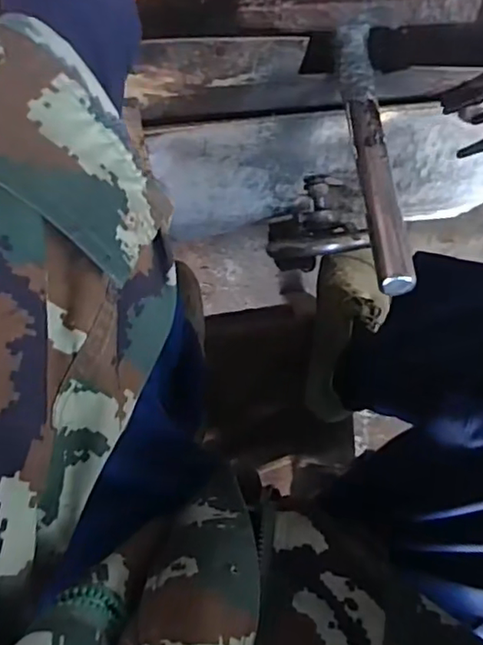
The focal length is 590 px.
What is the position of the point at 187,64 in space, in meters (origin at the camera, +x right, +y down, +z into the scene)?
(-0.033, -0.161, 0.364)

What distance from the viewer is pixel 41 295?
0.812ft

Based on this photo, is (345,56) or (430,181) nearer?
(345,56)

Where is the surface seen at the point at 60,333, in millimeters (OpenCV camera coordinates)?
(-85, 5, 276)

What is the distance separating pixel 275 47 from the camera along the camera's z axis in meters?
0.343

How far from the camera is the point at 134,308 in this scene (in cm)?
30.8

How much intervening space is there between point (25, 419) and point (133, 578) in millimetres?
97

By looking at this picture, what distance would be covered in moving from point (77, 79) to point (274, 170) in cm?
28.8

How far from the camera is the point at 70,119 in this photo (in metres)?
0.259

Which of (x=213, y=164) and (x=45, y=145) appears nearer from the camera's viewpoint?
(x=45, y=145)

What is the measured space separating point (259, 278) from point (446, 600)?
917mm

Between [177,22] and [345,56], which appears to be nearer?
[345,56]

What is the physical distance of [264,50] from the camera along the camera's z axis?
346 mm

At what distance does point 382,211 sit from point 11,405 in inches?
8.26

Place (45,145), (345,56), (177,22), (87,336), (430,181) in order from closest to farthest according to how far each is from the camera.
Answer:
(45,145), (87,336), (345,56), (177,22), (430,181)

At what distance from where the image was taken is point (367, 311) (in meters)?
0.706

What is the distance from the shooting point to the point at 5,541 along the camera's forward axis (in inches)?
8.95

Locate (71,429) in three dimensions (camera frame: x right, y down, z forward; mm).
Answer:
(-83, 53, 289)

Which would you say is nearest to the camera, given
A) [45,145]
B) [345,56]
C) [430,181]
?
[45,145]

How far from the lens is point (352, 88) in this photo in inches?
14.09

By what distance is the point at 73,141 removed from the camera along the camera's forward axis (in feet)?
0.845

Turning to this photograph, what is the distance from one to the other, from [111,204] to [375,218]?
14.2 centimetres

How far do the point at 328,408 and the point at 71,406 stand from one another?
53.0 cm
